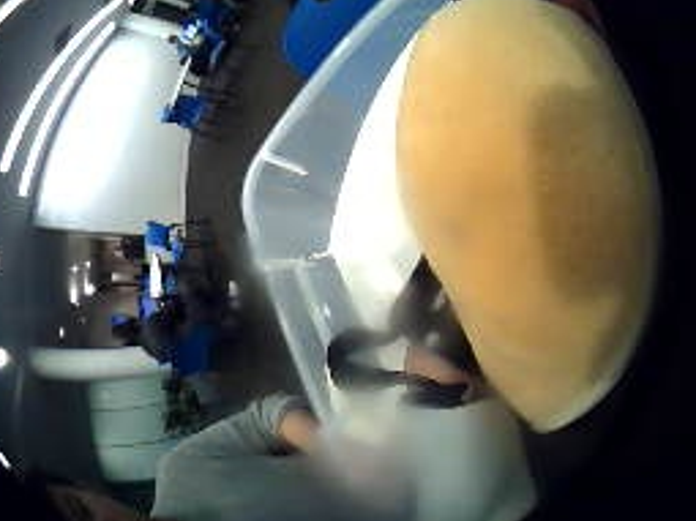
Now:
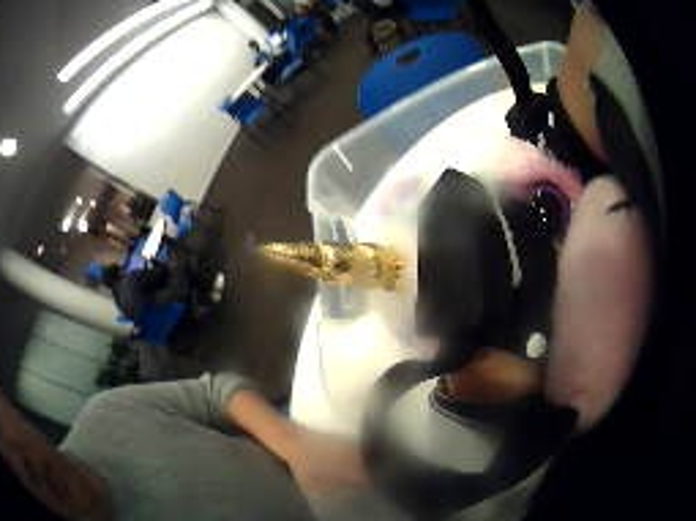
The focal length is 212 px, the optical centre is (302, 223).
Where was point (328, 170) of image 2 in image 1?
[265, 187]
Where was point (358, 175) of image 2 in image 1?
[314, 172]
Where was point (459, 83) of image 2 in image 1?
out of view
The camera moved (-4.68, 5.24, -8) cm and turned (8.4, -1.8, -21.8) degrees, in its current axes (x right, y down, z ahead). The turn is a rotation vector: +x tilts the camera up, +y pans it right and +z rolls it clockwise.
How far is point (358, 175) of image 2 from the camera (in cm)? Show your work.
Match in image 1: (314, 172)
Lens distortion: small
With the camera's turn undone = (314, 172) rotated by (-8.4, 1.8, 21.8) degrees = (332, 212)
Parallax in y = 212 - 175 = 37 px
Pixels from centre = 212 - 223 = -11 px
Depth = (focal length × move down - pixels from centre × move ahead) / parallax = (212 × 5.24 - (-11) × (-8)) / 37 = (1110.88 - 88) / 37 = 1022.88 / 37 = 27.6 cm
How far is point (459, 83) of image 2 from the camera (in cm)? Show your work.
Match in image 1: out of view, so can't triangulate
Depth ≈ 18.6 cm
